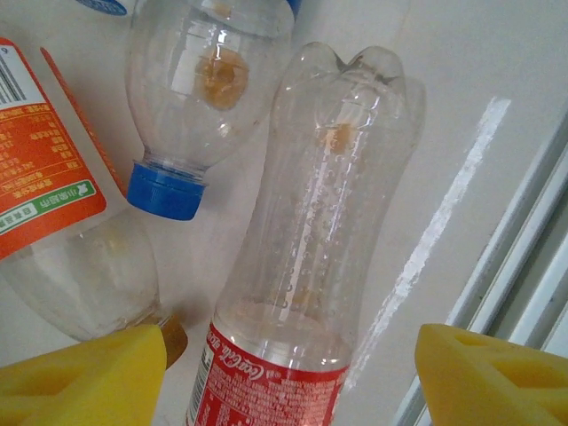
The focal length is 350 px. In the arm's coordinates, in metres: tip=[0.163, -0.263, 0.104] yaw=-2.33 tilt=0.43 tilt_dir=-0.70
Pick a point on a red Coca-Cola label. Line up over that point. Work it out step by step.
Red Coca-Cola label: at (271, 389)
Spot straight below the gripper: (293, 305)
Gap right in the image ≈ -0.007 m
Gap up in the image ≈ -0.027 m
Image right, in the arm's axes = (cos(yaw), sin(yaw)) = (cos(-2.33), sin(-2.33)) = (-0.688, -0.725)
Image up, in the arm's axes = (-sin(yaw), cos(yaw)) = (0.725, -0.688)
Move = gap right × image right + gap up × image up = -0.007 × (-0.688, -0.725) + (-0.027) × (0.725, -0.688) = (-0.015, 0.024) m
Target = tip + move = (0.163, -0.263) + (-0.015, 0.024) = (0.148, -0.239) m
Length of the move = √((-0.015)² + 0.024²) = 0.028 m
Already lined up (within 0.02 m)? 0.028 ≥ 0.02, so no
